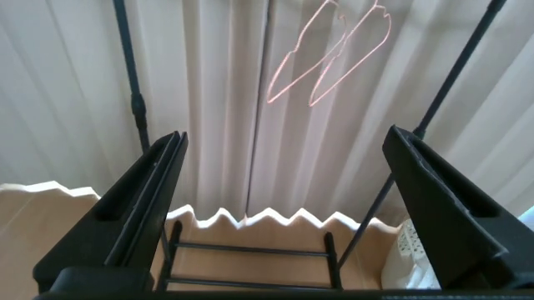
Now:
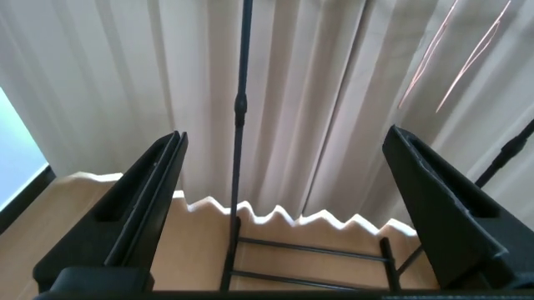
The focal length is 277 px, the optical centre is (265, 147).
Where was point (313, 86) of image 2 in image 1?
[233, 84]
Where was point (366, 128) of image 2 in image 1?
[294, 125]
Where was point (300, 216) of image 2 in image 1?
[245, 216]
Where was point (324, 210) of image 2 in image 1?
[268, 208]
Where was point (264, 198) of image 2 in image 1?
[202, 202]
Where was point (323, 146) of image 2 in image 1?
[252, 145]
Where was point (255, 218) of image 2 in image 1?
[198, 222]
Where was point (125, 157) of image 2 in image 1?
[54, 166]
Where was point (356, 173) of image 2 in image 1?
[293, 171]
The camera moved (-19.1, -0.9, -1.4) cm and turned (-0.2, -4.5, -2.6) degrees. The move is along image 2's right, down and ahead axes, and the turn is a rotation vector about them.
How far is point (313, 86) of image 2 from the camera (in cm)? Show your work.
In image 1: (233, 84)
Lens distortion: small
Corrected for the turn = (233, 84) rotated by (0.2, 4.5, 2.6) degrees = (258, 82)
Shift in x = 258 - 313 = -55 px
Pixels from centre = 258 - 265 = -7 px
Depth = (focal length * move right - pixels from centre * move ahead) / shift = (277 * (-19.1) - (-7) * (-1.4)) / (-55) = (-5290.7 - 9.8) / (-55) = -5300.5 / (-55) = 96.4 cm
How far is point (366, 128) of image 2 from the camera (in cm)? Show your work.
In image 1: (294, 125)
Lens distortion: small
Corrected for the turn = (294, 125) rotated by (0.2, 4.5, 2.6) degrees = (317, 126)
Shift in x = 317 - 366 = -49 px
Pixels from centre = 317 - 265 = 52 px
Depth = (focal length * move right - pixels from centre * move ahead) / shift = (277 * (-19.1) - 52 * (-1.4)) / (-49) = (-5290.7 - (-72.8)) / (-49) = -5217.9 / (-49) = 106.5 cm
